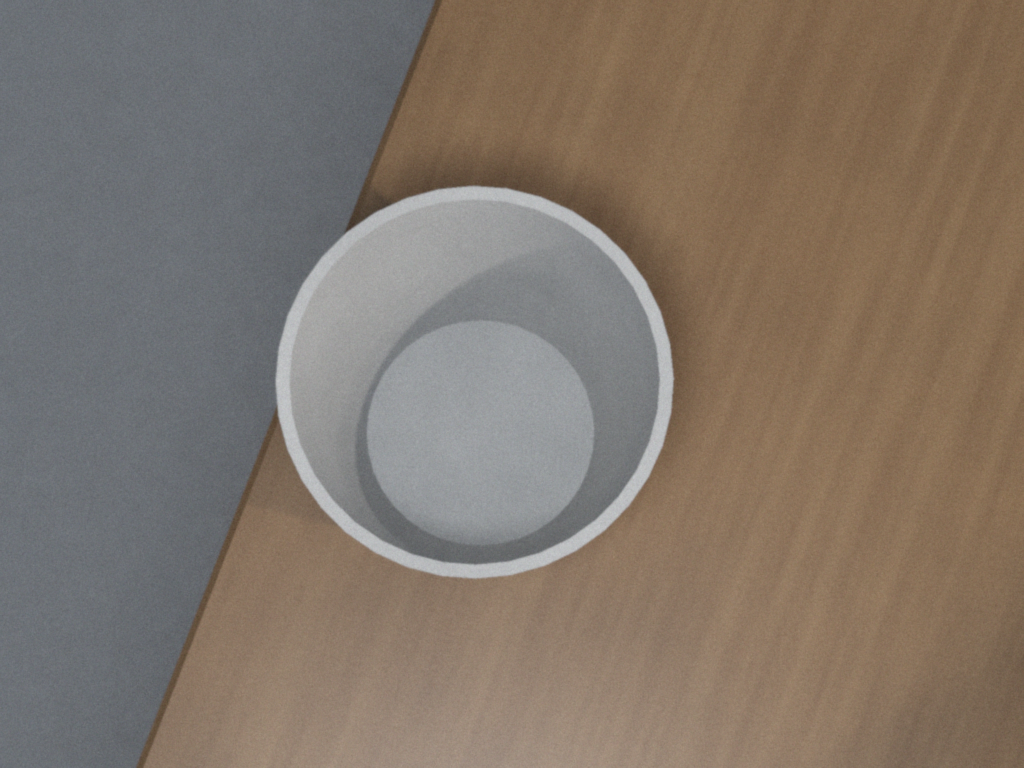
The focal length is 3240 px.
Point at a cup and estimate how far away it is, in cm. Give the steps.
Pixel: (474, 382)
Opposite edges: (335, 521), (613, 243)
Apparent size = sqrt((613 - 335)**2 + (521 - 243)**2) = 393 px
Physical size ~ 8.8 cm
Distance from the camera = focal length * physical size / apparent size = 3240 * 8.8 / 393 = 72.5 cm
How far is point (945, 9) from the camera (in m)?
0.823
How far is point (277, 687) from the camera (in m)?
0.796
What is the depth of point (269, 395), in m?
1.662
